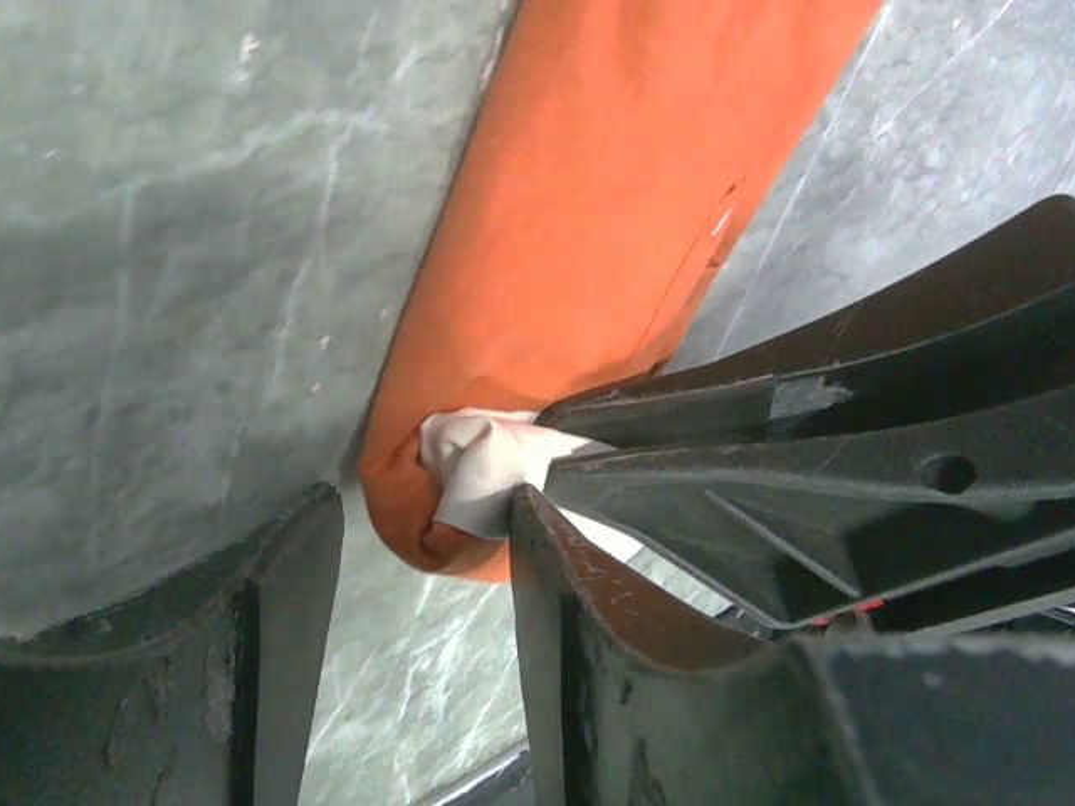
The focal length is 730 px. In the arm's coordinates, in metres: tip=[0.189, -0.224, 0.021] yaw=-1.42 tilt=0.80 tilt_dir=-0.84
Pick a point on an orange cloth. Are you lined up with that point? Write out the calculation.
Orange cloth: pixel (655, 96)
Where the gripper would land, going straight down: (399, 478)
Gap right in the picture ≈ 0.064 m
Gap up in the picture ≈ 0.072 m
Picture right, in the arm's axes = (cos(yaw), sin(yaw)) = (cos(-1.42), sin(-1.42)) = (0.150, -0.989)
Picture up, in the arm's axes = (-sin(yaw), cos(yaw)) = (0.989, 0.150)
Move = gap right * picture right + gap up * picture up = 0.064 * (0.150, -0.989) + 0.072 * (0.989, 0.150) = (0.081, -0.052) m
Target = tip + move = (0.189, -0.224) + (0.081, -0.052) = (0.270, -0.276) m
Length of the move = sqrt(0.081^2 + (-0.052)^2) = 0.096 m
Lined up (within 0.02 m)? 0.096 >= 0.02, so no
